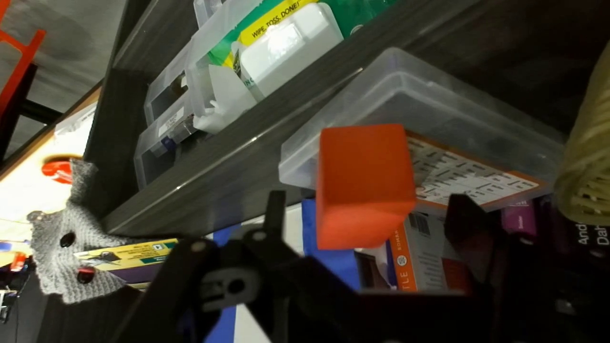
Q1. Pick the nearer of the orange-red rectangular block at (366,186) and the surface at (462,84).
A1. The orange-red rectangular block at (366,186)

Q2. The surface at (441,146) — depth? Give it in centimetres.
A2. 17.6cm

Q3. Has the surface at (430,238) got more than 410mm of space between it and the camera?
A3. No

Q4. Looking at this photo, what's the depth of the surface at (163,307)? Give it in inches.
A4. 3.3in

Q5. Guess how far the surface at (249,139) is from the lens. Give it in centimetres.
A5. 21.5cm

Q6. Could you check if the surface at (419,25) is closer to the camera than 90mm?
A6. No

